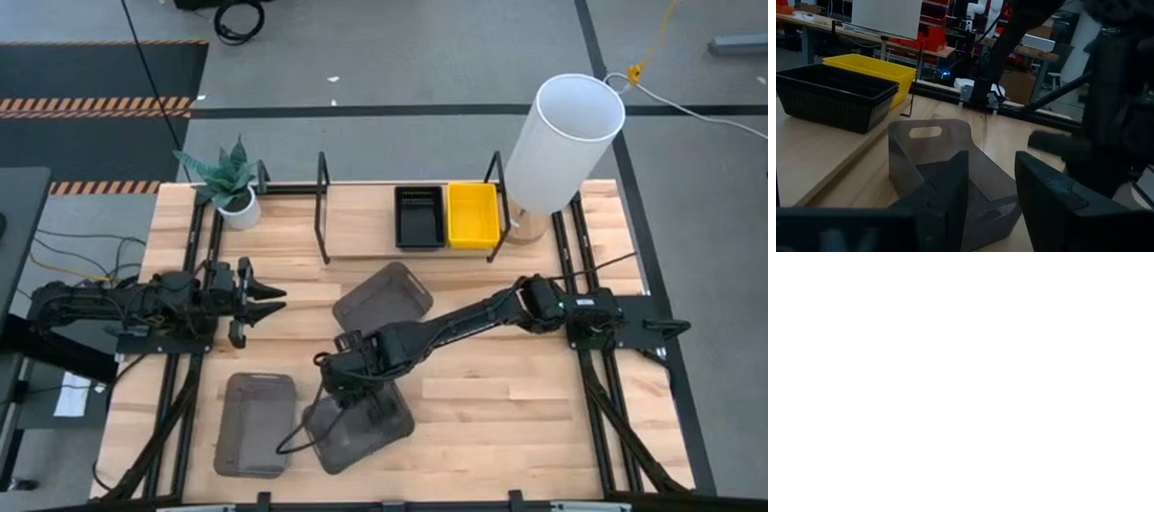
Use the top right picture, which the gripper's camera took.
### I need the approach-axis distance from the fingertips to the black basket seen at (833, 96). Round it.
about 24 centimeters

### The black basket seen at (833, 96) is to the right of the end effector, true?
no

